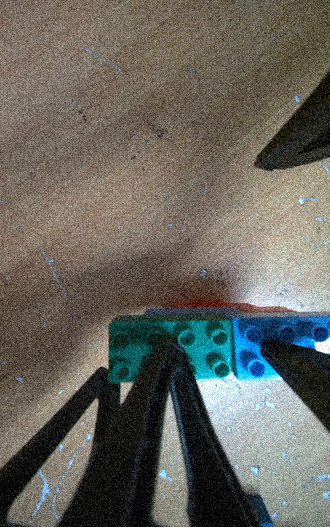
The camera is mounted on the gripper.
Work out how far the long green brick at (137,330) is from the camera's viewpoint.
The long green brick at (137,330) has a depth from the camera of 9.4 cm.
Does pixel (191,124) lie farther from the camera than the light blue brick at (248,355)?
Yep
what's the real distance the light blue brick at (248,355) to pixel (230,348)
From the light blue brick at (248,355) to pixel (230,348) it is 0.9 cm.
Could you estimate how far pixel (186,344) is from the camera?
The estimated depth of pixel (186,344) from the camera is 9.4 cm.
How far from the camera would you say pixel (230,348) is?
The picture puts pixel (230,348) at a depth of 9.6 cm.
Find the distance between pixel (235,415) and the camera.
The camera is separated from pixel (235,415) by 16.7 cm.
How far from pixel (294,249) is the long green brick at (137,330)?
Between the long green brick at (137,330) and pixel (294,249), the distance is 16.2 cm.
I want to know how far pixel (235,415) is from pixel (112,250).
The estimated distance from pixel (112,250) to pixel (235,415) is 18.6 cm.
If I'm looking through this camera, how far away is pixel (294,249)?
Measured from the camera, pixel (294,249) is 17.9 cm away.
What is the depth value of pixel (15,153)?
The distance from the camera to pixel (15,153) is 19.1 cm.
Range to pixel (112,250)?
The camera sees pixel (112,250) at a depth of 18.0 cm.
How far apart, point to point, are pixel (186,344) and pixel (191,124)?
The estimated distance from pixel (191,124) to pixel (186,344) is 20.9 cm.
